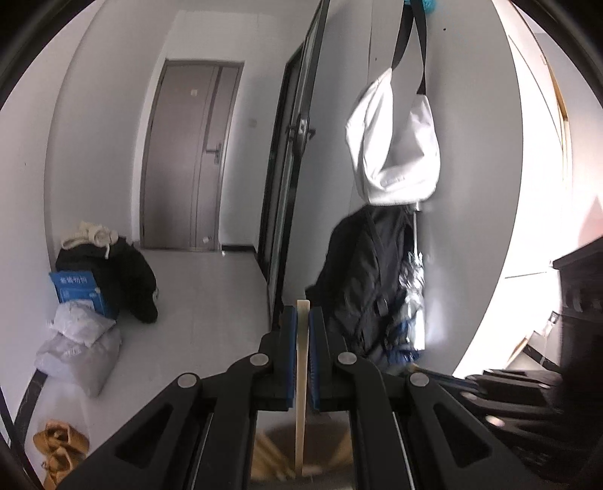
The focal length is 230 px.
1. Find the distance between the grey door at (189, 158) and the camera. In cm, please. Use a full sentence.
The estimated depth of the grey door at (189, 158) from the camera is 190.8 cm.
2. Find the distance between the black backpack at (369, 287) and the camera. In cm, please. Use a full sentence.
The estimated depth of the black backpack at (369, 287) from the camera is 41.1 cm.
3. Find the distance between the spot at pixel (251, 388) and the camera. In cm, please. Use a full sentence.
The estimated depth of the spot at pixel (251, 388) from the camera is 6.6 cm.
